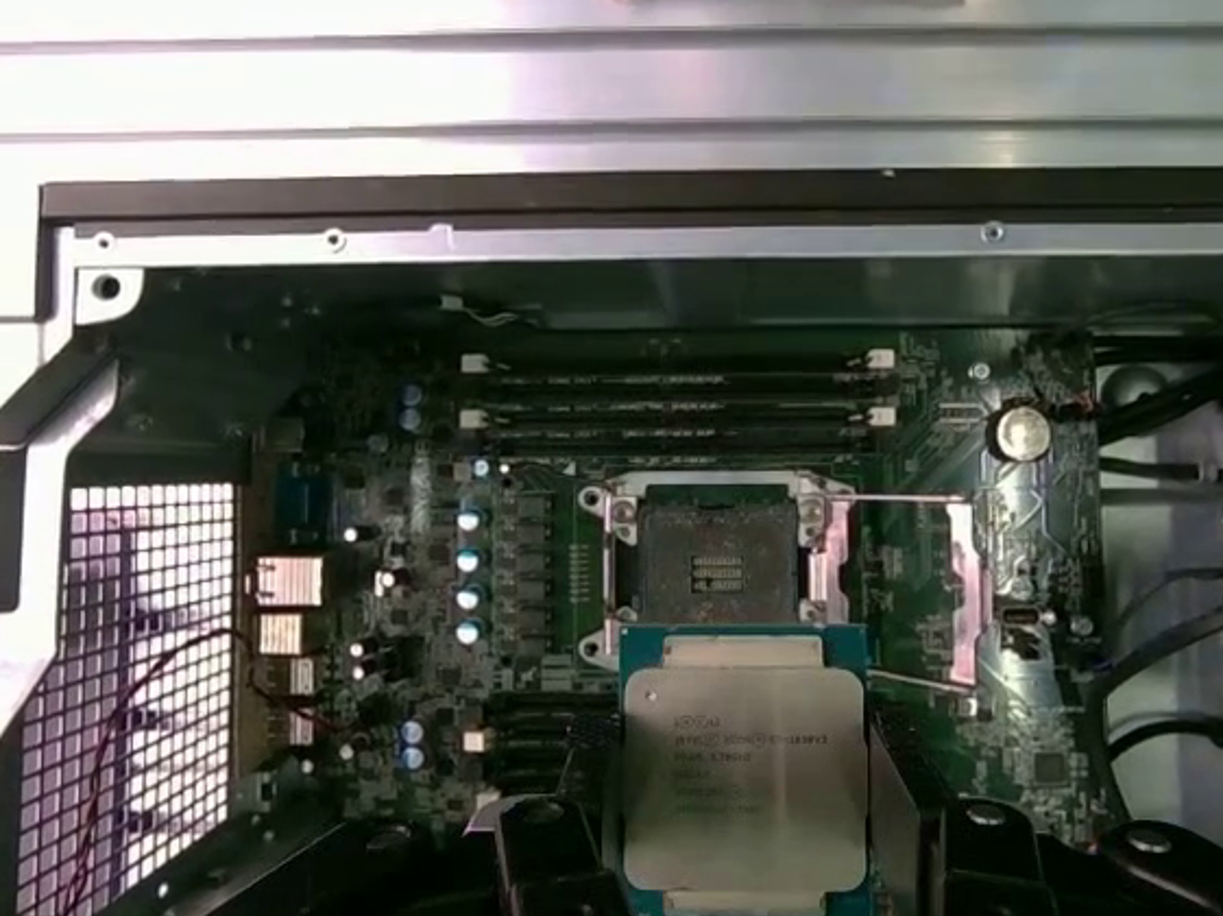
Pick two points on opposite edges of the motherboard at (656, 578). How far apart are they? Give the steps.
True span ≈ 28.2 cm
Endpoints: (324, 573), (1099, 586)
Span in pixels = √((1099 - 324)² + (586 - 573)²) = 775 px
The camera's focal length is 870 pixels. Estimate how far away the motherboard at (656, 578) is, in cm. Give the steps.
Distance = focal length × true span / span in pixels = 870 × 28.2 / 775 = 31.7 cm
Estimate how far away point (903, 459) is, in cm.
32.4
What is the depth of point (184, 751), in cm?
26.2
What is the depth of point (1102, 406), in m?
0.338
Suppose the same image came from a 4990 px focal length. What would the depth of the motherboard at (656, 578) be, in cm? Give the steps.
Distance = focal length × true span / span in pixels = 4990 × 28.2 / 775 = 181.6 cm
